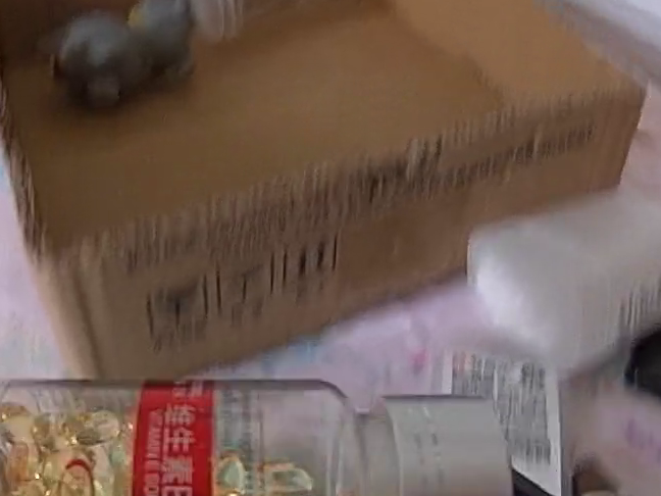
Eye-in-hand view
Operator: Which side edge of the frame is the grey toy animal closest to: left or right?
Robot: Left.
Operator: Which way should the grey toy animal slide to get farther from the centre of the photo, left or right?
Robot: Left.
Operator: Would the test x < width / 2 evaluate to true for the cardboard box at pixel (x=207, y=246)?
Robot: Yes.
